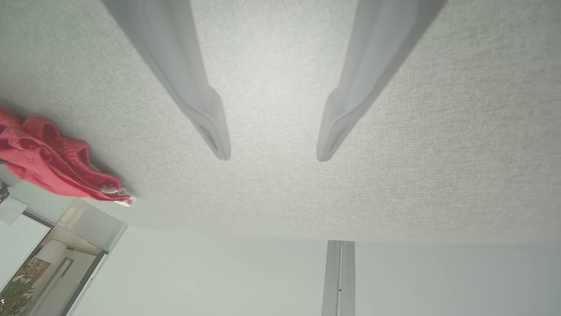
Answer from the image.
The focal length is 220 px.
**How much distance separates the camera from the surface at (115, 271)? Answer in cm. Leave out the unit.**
83.9

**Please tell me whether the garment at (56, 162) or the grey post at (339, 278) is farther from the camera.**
grey post

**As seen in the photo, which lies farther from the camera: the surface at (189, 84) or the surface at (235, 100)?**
surface at (235, 100)

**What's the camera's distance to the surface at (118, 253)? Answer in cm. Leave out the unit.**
90.7

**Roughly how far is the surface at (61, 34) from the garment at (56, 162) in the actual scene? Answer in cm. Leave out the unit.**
15.1

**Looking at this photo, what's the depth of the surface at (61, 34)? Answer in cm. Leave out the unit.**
14.6

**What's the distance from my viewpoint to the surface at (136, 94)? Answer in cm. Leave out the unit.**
16.9

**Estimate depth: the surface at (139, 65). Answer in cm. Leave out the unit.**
14.9

